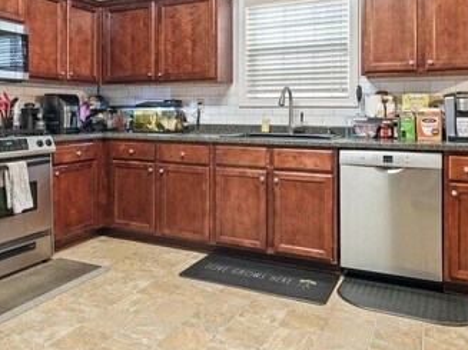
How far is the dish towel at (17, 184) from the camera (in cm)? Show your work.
Edge pixels: (13, 162), (21, 213)
Physical size: about 37.5 cm
Size in pixels = sqrt((21 - 13)^2 + (213 - 162)^2) = 52 px
Focal length: about 440 px
Depth = focal length * physical size / size in pixels = 440 * 37.5 / 52 = 317.3 cm
